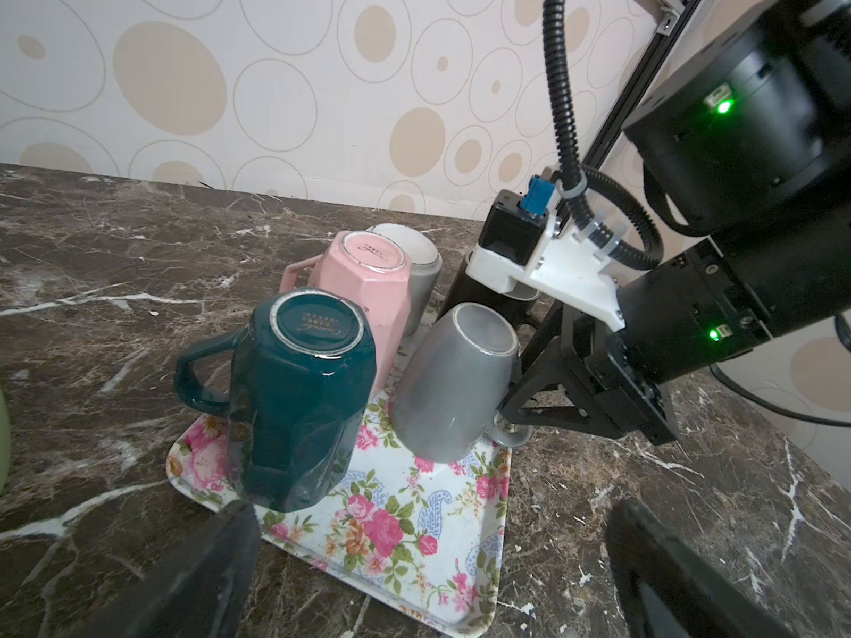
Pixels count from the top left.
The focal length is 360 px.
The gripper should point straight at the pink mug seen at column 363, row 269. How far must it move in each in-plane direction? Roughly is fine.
Left by 4 cm, then up by 1 cm
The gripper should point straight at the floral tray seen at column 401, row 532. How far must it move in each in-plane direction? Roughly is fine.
Left by 2 cm, then down by 14 cm
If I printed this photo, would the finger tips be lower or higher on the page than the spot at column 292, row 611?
Higher
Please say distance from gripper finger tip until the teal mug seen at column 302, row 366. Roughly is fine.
Around 10 cm
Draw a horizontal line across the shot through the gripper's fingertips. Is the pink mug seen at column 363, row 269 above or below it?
Above
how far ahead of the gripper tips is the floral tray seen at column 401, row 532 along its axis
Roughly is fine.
Around 9 cm
